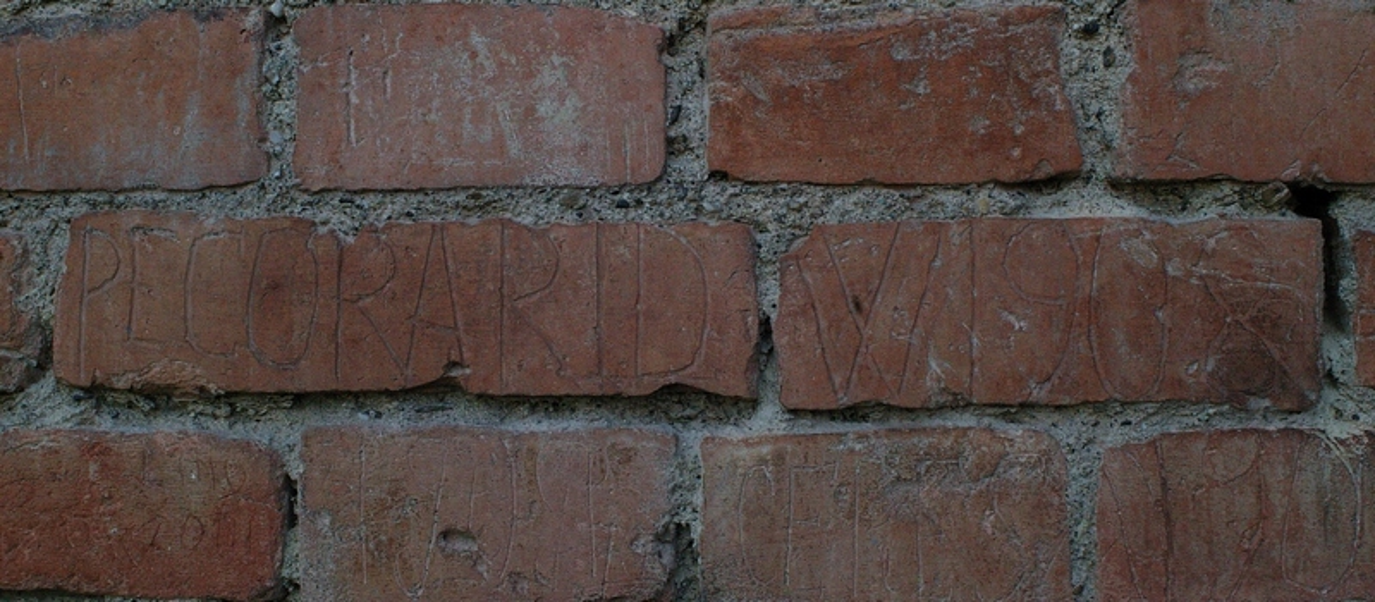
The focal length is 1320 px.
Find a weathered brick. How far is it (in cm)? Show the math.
Position in the image: (404, 305)
Edges: (59, 305), (755, 310)
Apparent size = √((755 − 59)² + (310 − 305)²) = 696 px
Actual size ≈ 24.3 cm
Depth = focal length × actual size / apparent size = 1320 × 24.3 / 696 = 46.1 cm
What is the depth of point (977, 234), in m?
0.455
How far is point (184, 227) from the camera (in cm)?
46.6
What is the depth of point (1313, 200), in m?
0.462
